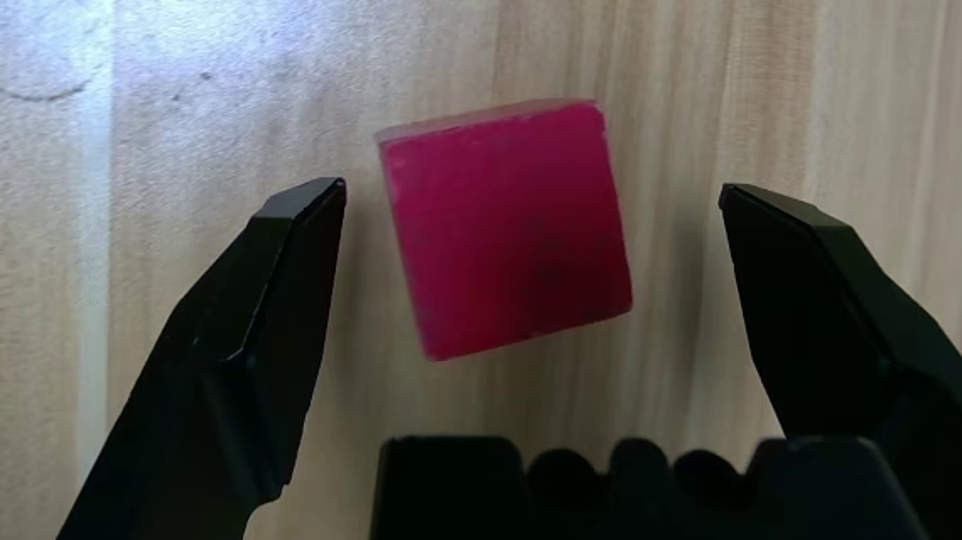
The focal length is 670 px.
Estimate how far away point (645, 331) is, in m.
0.165
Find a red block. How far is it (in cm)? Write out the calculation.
Location: (503, 196)
Edge pixels: (401, 247), (616, 204)
Size in pixels = √((616 − 401)² + (247 − 204)²) = 219 px
Real size ≈ 3.9 cm
Distance from the camera = focal length × real size ÷ size in pixels = 670 × 3.9 ÷ 219 = 11.9 cm
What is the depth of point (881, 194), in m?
0.174
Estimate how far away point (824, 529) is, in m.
0.052
